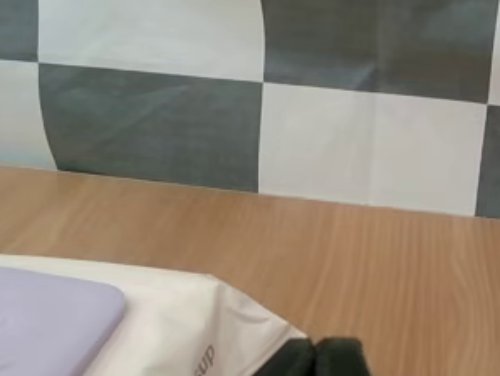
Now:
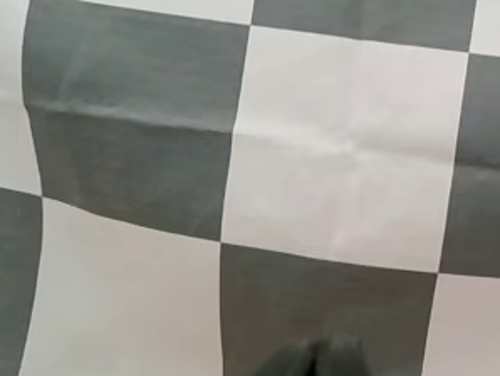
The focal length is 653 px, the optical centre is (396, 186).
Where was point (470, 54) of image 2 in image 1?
out of view
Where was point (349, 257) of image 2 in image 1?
out of view
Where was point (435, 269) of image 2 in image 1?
out of view
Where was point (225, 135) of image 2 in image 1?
out of view
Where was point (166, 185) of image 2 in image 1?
out of view
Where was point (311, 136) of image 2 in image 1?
out of view
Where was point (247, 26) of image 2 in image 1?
out of view
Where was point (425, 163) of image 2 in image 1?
out of view
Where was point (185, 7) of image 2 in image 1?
out of view
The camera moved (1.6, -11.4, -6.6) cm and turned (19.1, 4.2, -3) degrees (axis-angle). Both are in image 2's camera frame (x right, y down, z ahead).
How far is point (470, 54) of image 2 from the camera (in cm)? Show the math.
Same point in image 1: out of view, so can't triangulate
Estimated depth: about 44.2 cm
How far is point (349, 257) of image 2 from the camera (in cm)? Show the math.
Same point in image 1: out of view, so can't triangulate
Estimated depth: about 46.2 cm
